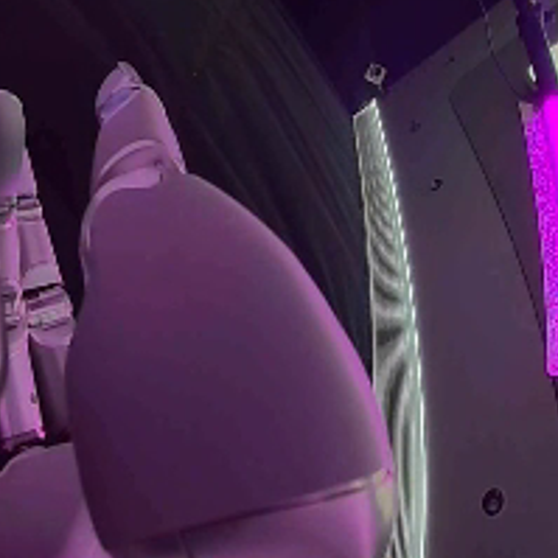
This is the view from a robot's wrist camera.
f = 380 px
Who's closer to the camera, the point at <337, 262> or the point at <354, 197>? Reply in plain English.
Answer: The point at <337, 262> is nearer the lens.
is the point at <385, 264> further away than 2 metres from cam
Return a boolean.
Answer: True
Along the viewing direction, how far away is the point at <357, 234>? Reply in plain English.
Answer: About 2.65 metres.
